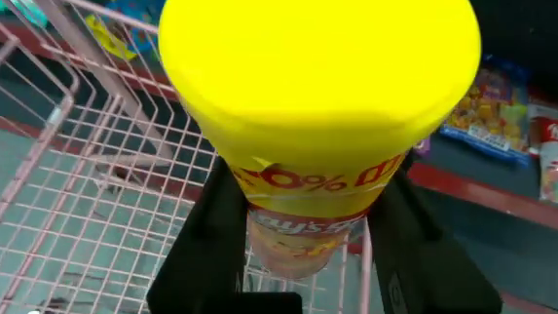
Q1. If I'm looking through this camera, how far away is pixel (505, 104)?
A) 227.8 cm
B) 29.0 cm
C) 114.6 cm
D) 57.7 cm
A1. D

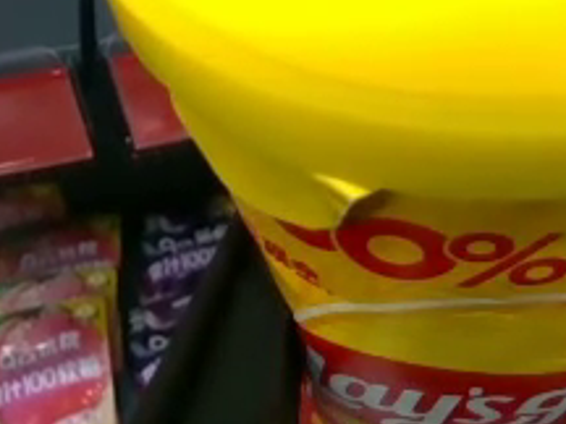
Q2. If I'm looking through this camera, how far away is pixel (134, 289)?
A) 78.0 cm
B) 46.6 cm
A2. A

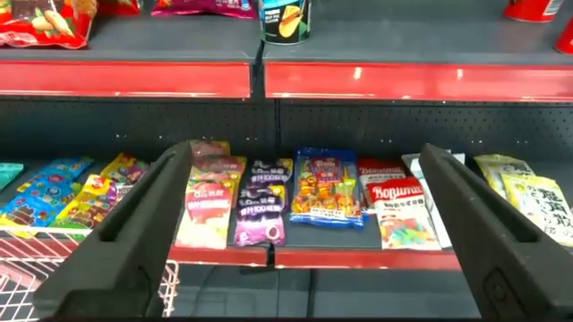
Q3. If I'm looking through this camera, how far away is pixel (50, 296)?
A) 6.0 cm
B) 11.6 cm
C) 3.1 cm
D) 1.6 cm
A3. A

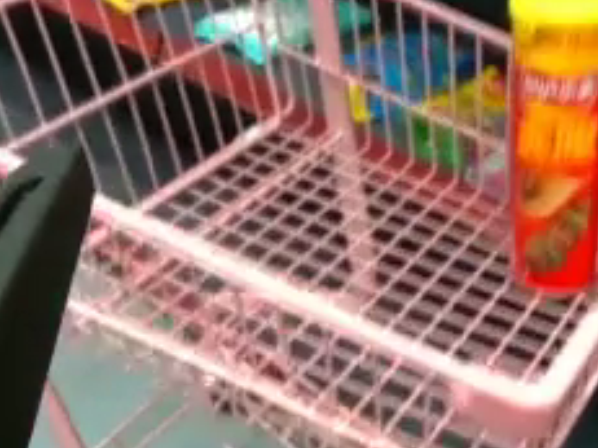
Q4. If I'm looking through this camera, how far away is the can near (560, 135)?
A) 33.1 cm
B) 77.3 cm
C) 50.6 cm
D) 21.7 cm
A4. C

